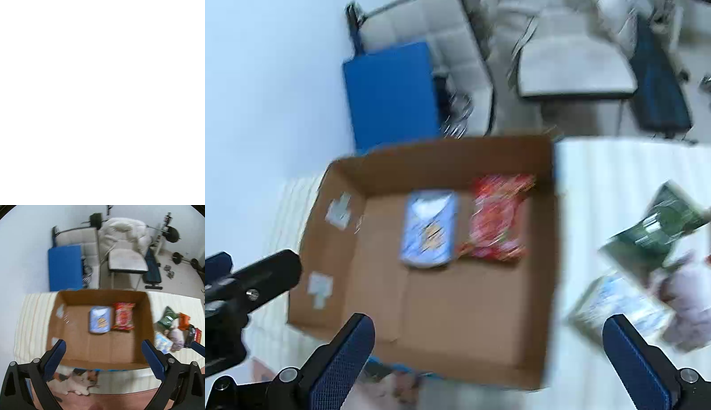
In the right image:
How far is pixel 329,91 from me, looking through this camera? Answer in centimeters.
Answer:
It's about 86.2 centimeters away.
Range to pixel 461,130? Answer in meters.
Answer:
Roughly 1.063 meters.
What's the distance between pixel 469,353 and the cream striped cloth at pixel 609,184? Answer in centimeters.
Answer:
Around 32.5 centimeters.
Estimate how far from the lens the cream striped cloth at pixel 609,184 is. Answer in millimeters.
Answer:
I'd estimate 379 millimeters.
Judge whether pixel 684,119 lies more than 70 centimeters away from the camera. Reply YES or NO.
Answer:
YES.
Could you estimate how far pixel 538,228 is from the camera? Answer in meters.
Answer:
It's about 0.346 meters away.
